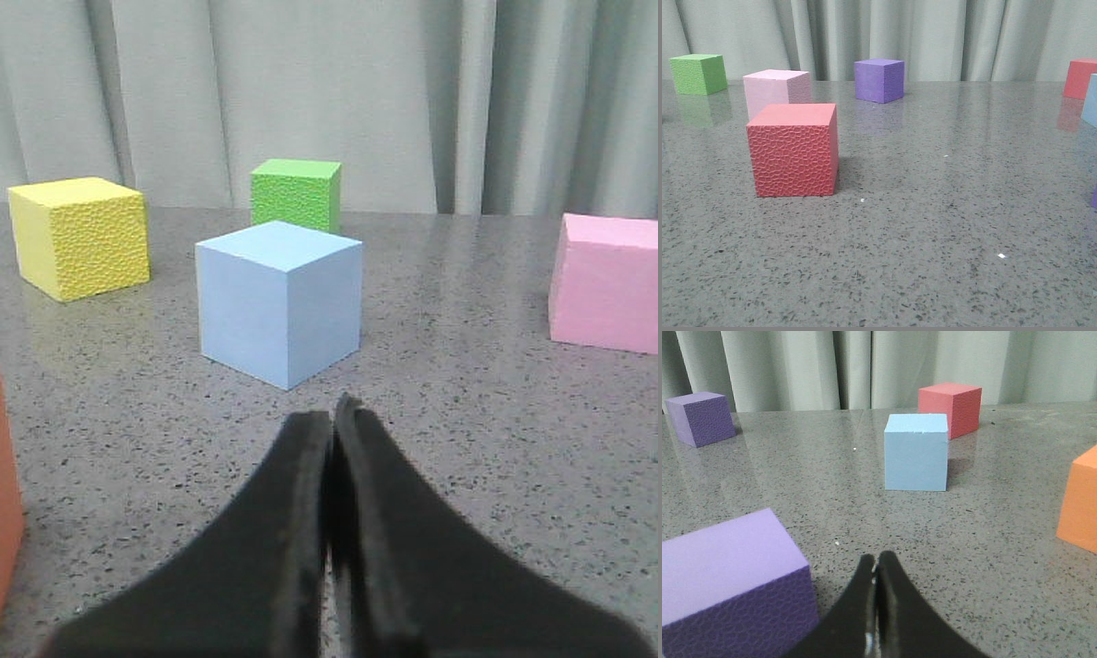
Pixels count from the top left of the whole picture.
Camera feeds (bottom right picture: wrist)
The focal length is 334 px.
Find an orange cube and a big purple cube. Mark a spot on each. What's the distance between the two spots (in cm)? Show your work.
Orange cube: pixel (1080, 499), depth ~ 23.2 cm
Big purple cube: pixel (733, 586), depth ~ 13.9 cm
Gap in the image plane ~ 20.1 cm
Depth gap = 23.2 - 13.9 = 9.3 cm
Total distance = sqrt(gap in the image plane**2 + depth gap**2) = sqrt(20.1**2 + 9.3**2) = 22.1 cm
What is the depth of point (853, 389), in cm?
60.3
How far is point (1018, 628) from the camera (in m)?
0.18
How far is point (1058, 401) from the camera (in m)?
0.61
